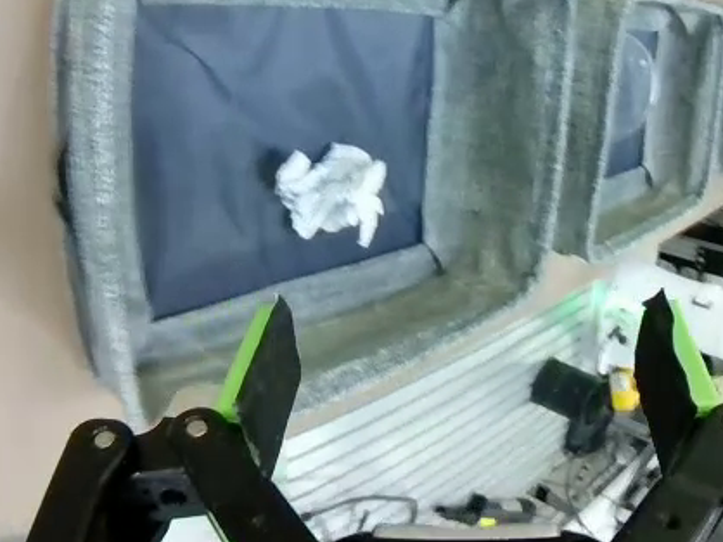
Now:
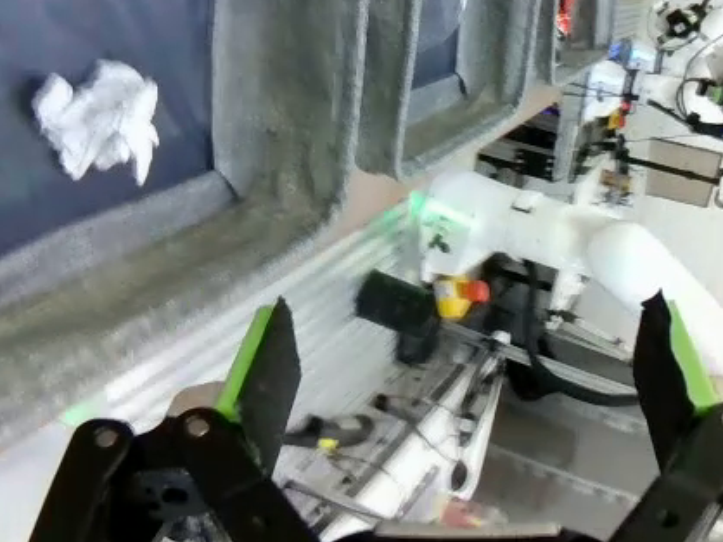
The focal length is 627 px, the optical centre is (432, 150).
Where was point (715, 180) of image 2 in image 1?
out of view
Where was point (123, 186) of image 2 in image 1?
[346, 249]
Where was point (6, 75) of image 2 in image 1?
[249, 147]
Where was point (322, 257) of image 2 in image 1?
[506, 338]
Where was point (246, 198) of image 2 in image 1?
[449, 270]
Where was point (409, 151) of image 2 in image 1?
[600, 235]
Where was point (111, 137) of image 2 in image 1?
[340, 204]
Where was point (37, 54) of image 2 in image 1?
[277, 131]
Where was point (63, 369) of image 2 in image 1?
hidden
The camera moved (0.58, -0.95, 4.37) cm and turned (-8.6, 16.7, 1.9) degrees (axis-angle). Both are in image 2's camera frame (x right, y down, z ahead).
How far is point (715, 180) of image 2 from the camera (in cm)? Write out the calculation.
Same point in image 1: out of view, so can't triangulate
Depth: about 243.0 cm
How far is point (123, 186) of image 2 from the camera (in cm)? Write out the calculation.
Same point in image 1: (346, 249)
Lens distortion: too large to triangulate
Depth: about 32.4 cm
